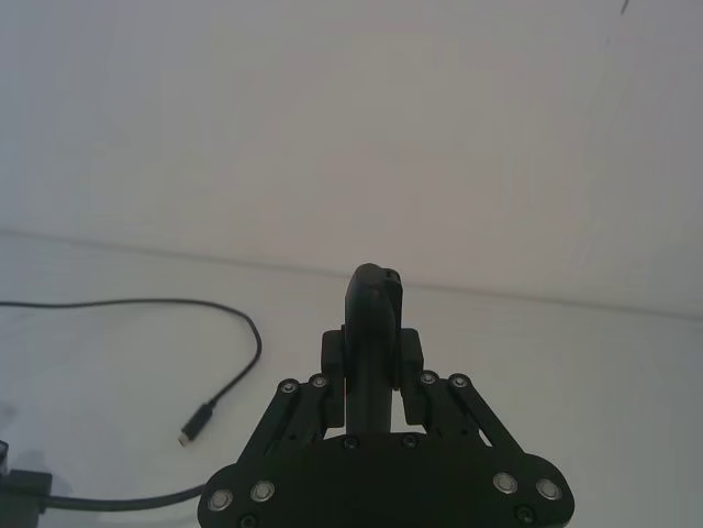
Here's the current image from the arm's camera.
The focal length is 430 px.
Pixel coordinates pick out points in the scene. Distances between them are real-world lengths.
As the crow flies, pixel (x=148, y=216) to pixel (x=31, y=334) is 21.4 cm.
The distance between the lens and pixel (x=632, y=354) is 39.8 cm.
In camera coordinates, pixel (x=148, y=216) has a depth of 55.7 cm.
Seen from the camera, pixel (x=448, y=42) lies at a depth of 40.7 cm.
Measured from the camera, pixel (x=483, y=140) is 44.6 cm away.
